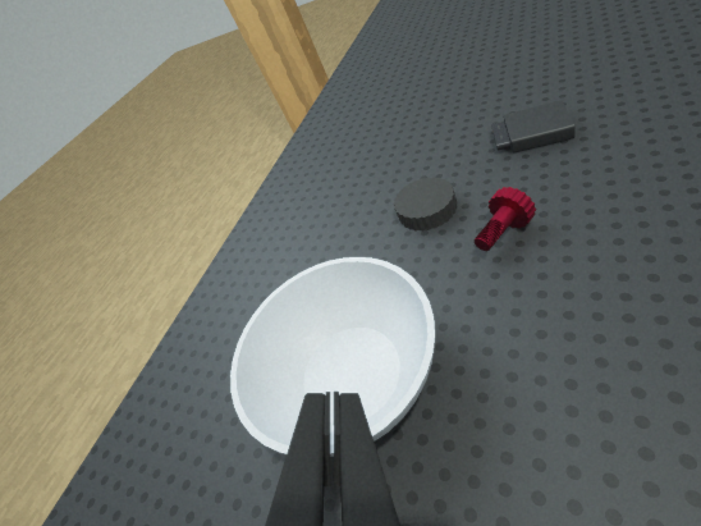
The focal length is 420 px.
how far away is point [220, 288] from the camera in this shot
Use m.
0.302 metres

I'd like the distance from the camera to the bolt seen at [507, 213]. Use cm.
22.8 centimetres

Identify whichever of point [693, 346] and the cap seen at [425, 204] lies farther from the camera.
the cap seen at [425, 204]

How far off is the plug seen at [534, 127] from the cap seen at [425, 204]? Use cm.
9.1 centimetres

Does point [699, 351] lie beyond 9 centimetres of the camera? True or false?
true

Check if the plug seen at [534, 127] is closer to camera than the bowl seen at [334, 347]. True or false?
false

